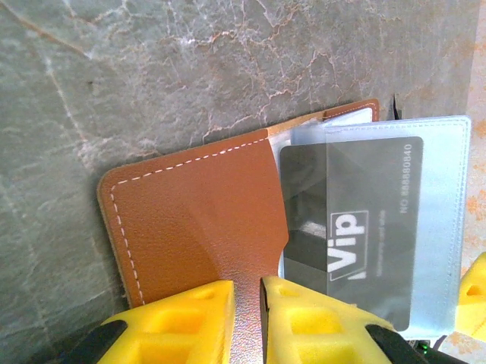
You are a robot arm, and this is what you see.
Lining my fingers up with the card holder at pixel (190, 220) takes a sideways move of 1.5 centimetres left.
